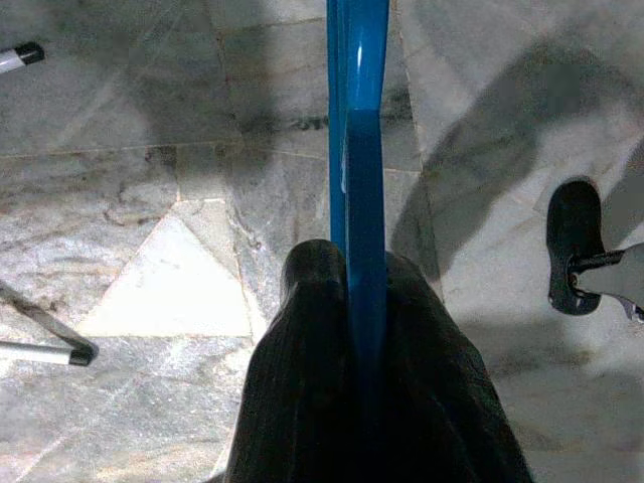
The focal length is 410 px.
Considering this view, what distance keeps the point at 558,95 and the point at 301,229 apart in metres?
0.416

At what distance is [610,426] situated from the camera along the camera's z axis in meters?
0.641

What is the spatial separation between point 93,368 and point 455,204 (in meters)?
0.636

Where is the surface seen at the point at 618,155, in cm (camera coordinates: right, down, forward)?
(42.1, -12.2, 58.1)

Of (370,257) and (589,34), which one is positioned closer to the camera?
(370,257)

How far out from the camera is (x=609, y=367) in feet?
2.060

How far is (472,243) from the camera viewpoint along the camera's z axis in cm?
60.8

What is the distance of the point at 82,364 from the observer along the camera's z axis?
0.659 meters

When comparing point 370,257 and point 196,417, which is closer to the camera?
point 370,257

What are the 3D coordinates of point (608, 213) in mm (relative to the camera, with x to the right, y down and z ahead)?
(414, -39, 592)

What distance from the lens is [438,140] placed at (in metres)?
0.591

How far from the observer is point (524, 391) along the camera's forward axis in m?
0.640

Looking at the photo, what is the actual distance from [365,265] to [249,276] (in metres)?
0.576

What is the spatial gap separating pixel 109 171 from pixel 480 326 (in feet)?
2.025

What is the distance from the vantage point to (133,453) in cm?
68.9

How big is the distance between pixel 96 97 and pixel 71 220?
0.194 m

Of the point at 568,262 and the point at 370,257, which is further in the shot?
the point at 568,262

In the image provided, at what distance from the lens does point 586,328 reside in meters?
0.620

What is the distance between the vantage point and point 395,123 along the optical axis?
23.26 inches

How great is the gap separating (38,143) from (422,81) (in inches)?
23.08

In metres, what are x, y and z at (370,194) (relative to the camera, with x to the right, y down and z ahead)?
(0.009, -0.009, 0.078)
